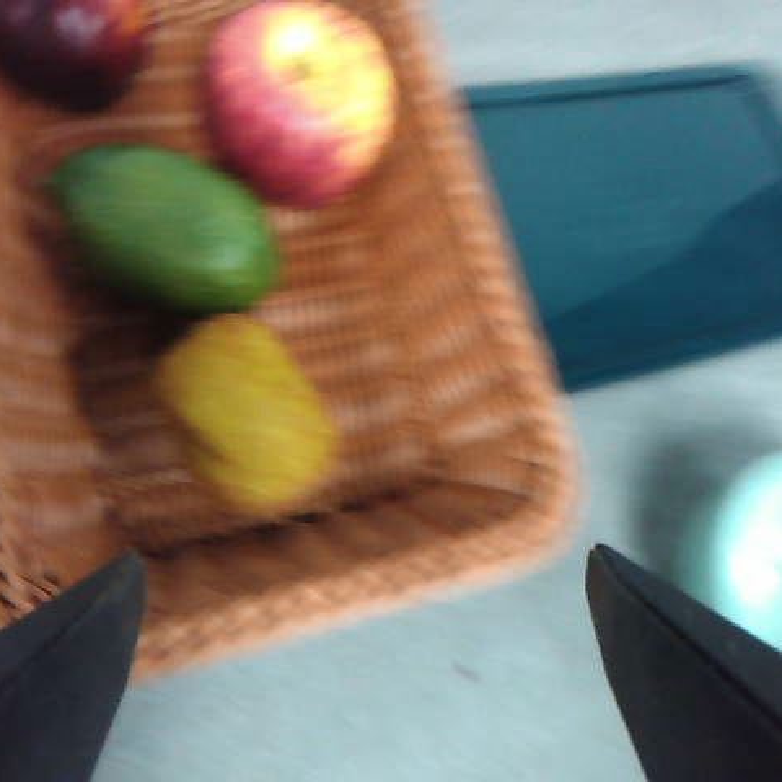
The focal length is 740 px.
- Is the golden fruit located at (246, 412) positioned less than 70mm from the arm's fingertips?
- no
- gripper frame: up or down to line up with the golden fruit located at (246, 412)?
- down
